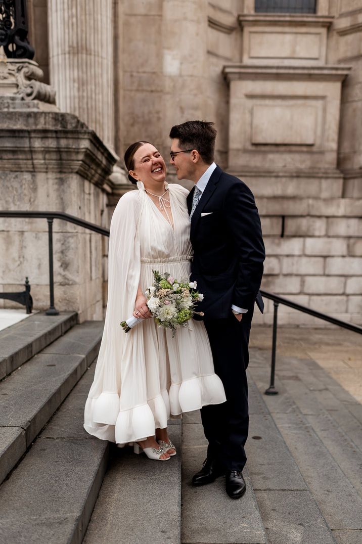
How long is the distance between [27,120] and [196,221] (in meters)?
3.04

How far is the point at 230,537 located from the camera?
2150 mm

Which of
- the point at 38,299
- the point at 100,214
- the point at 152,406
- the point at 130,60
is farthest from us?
the point at 130,60

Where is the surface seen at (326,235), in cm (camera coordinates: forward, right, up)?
(836, 271, 68)

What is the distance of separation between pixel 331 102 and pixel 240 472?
8.52 metres

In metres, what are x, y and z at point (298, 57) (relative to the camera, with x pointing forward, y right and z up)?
(9.30, 2.43, 4.46)

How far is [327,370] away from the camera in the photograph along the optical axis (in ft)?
18.9

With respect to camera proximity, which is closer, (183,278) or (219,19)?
(183,278)

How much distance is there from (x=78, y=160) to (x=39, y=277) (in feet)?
4.34

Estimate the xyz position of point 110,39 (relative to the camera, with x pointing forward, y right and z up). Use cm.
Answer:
(742, -117, 385)

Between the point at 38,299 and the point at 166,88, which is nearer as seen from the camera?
the point at 38,299

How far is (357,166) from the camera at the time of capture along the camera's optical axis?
29.7 ft

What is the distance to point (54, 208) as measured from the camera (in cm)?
479

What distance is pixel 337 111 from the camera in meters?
9.19

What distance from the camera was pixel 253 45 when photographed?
9.31m

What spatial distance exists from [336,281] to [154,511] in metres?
7.01

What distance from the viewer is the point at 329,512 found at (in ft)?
8.82

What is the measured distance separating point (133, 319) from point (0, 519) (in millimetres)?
1049

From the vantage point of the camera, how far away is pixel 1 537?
179cm

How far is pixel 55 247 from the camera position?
4836 millimetres

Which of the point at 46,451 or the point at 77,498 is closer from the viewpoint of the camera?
the point at 77,498

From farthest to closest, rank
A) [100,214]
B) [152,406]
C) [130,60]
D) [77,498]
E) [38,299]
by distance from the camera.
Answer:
[130,60] > [100,214] > [38,299] > [152,406] > [77,498]

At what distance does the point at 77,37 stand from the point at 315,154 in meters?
5.10
